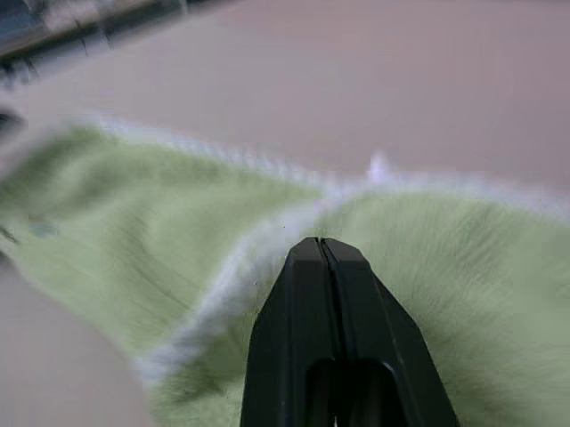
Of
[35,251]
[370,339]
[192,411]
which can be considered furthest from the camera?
[35,251]

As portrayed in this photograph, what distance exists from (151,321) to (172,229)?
5.1cm

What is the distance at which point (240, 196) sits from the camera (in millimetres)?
166

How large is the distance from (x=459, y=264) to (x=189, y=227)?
0.344ft

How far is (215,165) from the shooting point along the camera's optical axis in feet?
0.630

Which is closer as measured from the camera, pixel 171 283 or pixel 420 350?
pixel 420 350

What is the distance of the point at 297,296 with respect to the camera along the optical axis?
0.066 m

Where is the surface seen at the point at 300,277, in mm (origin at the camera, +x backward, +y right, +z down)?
(-71, 4, 13)

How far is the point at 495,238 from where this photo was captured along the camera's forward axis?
0.100 metres

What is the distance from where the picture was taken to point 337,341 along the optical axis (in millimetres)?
62

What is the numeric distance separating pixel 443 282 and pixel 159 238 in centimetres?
11.1

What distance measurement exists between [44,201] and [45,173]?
1.13 inches

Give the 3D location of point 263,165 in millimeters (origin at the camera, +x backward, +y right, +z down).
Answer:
(-185, -9, -25)

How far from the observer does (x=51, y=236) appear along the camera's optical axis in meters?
0.178

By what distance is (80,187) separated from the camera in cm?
20.0

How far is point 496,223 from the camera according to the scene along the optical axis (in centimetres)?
10.3

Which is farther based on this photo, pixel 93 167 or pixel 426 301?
pixel 93 167

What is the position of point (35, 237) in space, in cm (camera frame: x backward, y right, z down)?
(-18.1, -12.7, 1.2)

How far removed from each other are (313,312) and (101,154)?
200 millimetres

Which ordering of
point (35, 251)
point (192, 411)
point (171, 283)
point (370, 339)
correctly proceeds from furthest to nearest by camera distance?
point (35, 251) > point (171, 283) > point (192, 411) > point (370, 339)

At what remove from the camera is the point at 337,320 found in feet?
0.212

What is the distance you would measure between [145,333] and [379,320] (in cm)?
7.6

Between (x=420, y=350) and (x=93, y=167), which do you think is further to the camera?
(x=93, y=167)
